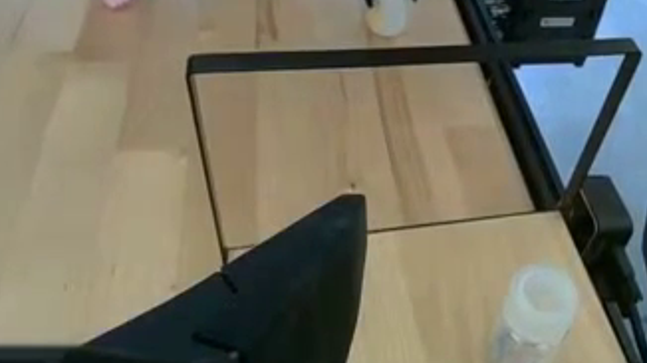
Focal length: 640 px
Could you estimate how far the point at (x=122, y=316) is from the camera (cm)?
Roughly 40.1 centimeters
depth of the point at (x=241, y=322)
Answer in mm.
Roughly 69 millimeters
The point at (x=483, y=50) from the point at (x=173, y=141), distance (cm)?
Roughly 27.7 centimeters
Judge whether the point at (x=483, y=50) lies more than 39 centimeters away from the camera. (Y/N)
N
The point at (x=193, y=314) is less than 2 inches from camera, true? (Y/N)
N
